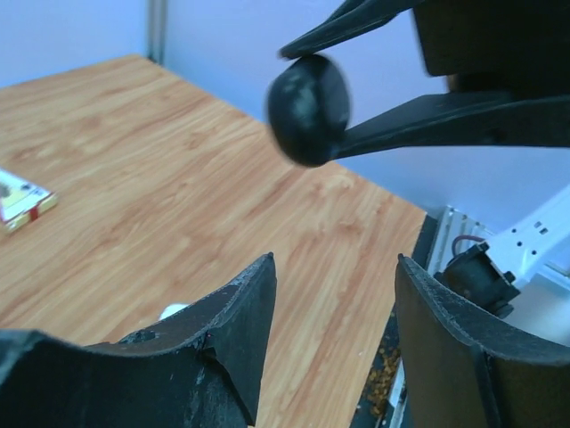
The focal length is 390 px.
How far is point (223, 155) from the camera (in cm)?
67.7
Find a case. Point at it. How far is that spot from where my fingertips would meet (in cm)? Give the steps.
Where the fingertips would meet: pixel (335, 263), depth ≈ 14.9 cm
Case: pixel (308, 109), depth ≈ 14.5 cm
Forward = object depth - fingertip depth = 14.5 - 14.9 = -0.4 cm
Right of the fingertips ≈ -1.0 cm
Down from the fingertips ≈ -5.8 cm
Distance = √(forward² + right² + down²) = √((-0.4)² + (-1.0)² + (-5.8)²) = 5.9 cm
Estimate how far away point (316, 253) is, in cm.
58.9
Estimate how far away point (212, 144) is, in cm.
69.1
